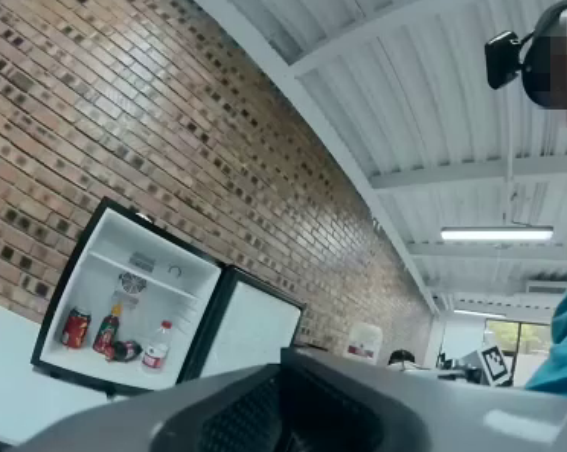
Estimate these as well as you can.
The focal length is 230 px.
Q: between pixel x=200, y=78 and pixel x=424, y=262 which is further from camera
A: pixel x=424, y=262
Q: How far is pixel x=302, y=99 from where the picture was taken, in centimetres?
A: 154 cm
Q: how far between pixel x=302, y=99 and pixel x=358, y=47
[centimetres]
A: 54 cm
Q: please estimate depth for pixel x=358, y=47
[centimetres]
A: 134 cm
